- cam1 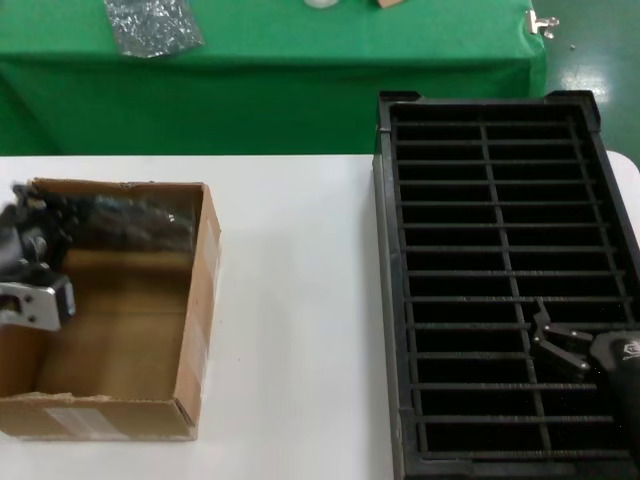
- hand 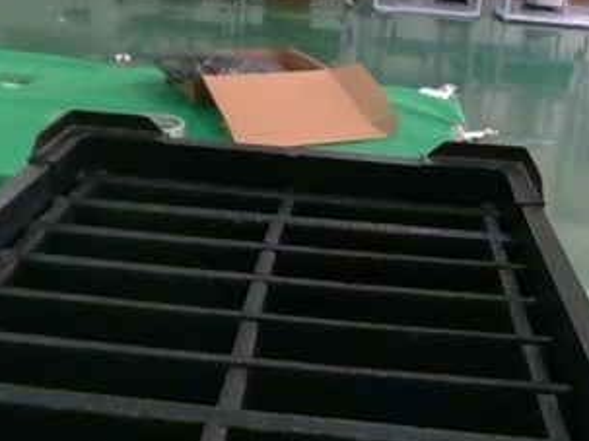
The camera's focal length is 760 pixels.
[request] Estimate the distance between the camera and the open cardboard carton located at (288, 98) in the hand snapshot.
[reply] roughly 120.3 centimeters
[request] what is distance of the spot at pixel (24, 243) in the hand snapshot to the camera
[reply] roughly 45.1 centimeters
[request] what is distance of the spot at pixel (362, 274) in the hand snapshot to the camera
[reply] roughly 45.4 centimeters
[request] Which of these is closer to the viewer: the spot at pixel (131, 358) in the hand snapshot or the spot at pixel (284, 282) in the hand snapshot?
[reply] the spot at pixel (131, 358) in the hand snapshot
